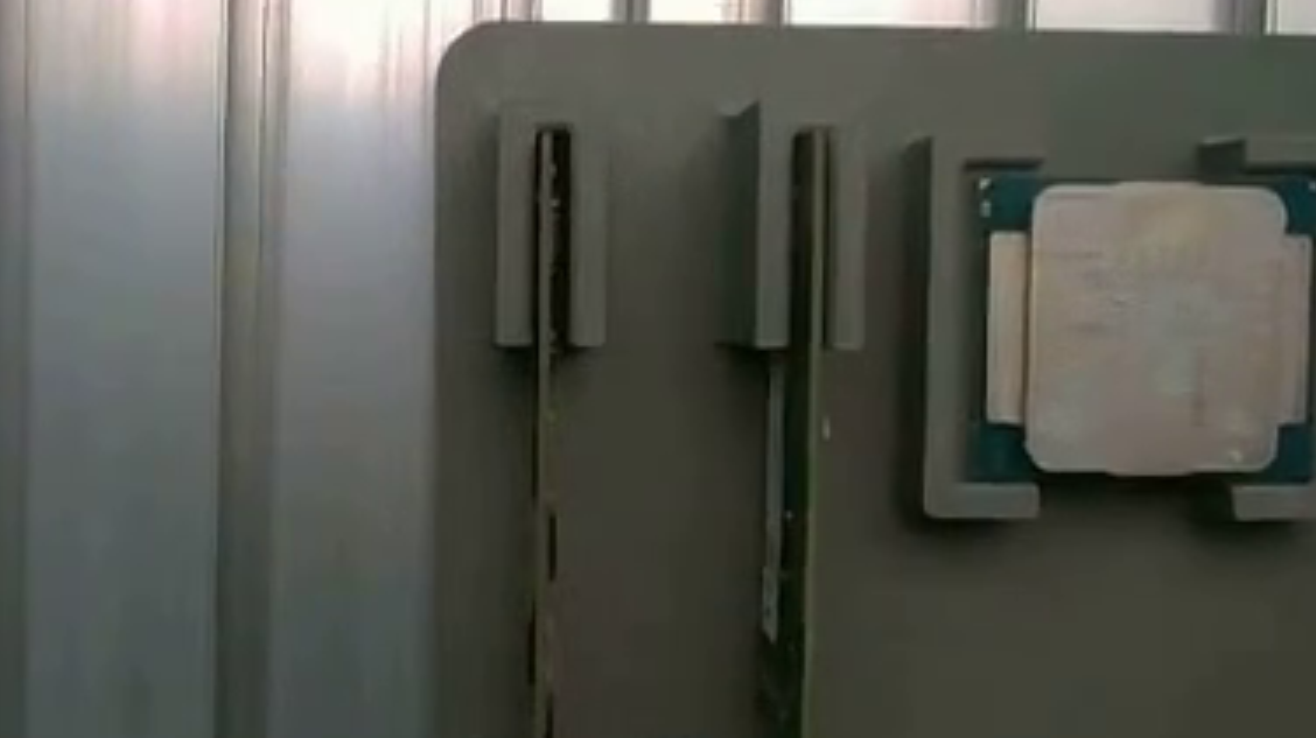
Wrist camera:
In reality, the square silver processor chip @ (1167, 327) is 4.2 cm wide.
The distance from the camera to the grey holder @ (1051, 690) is 21.8 cm.
